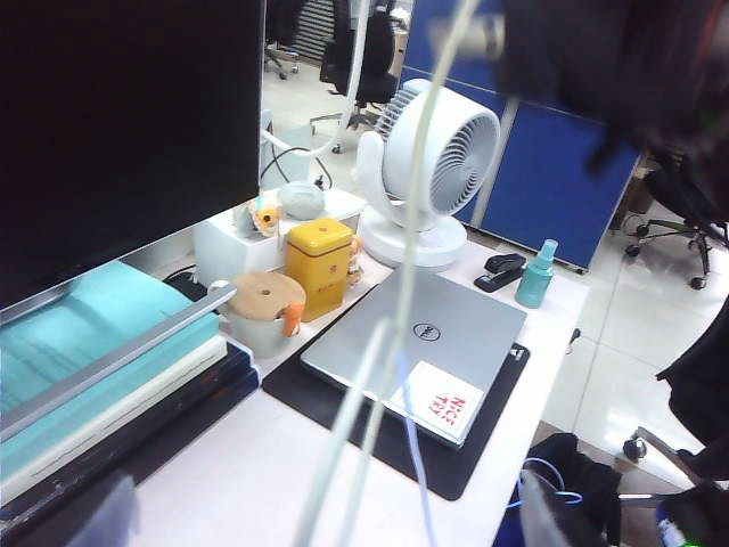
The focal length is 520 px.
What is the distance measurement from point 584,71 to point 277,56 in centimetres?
512.7

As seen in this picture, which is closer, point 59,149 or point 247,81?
point 59,149

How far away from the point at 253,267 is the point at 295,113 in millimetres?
3314

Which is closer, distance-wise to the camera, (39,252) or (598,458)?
(39,252)

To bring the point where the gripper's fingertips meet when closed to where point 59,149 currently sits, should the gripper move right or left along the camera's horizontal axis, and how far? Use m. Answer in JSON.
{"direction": "left", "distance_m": 0.244}

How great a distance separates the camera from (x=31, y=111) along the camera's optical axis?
387mm

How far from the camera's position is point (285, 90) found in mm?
4291

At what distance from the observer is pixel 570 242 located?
106.52 inches

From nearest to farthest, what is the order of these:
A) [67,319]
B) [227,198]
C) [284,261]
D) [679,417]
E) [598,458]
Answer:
[67,319] < [227,198] < [284,261] < [679,417] < [598,458]

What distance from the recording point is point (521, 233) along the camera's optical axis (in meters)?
2.832

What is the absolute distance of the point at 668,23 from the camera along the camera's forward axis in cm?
17.7

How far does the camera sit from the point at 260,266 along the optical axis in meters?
0.726

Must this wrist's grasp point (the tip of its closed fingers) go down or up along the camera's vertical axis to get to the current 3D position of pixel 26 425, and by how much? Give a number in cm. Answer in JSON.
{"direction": "down", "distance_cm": 8.7}

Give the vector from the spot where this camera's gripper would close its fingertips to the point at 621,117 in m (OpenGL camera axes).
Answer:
(0.110, 0.102, -0.118)

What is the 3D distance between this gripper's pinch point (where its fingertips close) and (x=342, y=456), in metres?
0.505

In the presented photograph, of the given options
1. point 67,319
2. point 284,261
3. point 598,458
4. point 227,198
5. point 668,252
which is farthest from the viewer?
point 668,252

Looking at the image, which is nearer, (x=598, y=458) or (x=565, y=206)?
(x=598, y=458)

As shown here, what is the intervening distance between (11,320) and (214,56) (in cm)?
33.7

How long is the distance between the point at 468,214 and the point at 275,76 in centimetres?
256.6

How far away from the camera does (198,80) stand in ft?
1.696

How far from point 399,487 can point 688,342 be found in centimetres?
229.7

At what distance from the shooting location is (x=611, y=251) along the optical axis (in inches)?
120.57

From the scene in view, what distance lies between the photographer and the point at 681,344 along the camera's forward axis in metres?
2.341

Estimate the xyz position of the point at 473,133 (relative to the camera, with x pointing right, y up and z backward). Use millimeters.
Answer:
(164, 235, -861)

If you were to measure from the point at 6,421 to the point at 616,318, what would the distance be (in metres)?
2.489

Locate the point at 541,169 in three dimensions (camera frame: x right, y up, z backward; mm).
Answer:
(851, 539, -2640)

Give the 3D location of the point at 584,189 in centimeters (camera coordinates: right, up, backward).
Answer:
(104.0, 42.1, -256.4)
